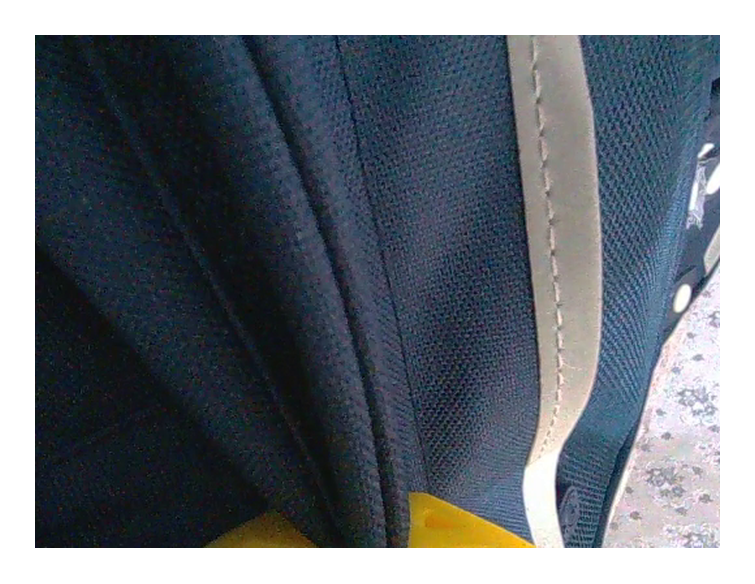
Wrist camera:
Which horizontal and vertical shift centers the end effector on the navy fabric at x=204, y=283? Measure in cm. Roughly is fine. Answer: left 2; up 5
